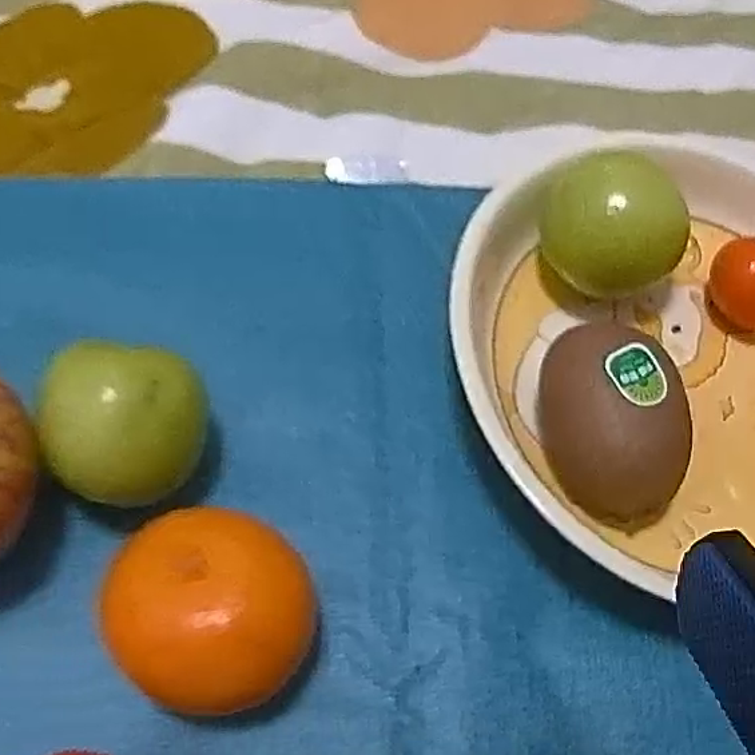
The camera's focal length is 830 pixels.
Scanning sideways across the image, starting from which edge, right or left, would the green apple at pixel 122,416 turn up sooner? Left.
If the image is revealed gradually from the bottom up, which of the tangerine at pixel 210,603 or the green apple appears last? The green apple.
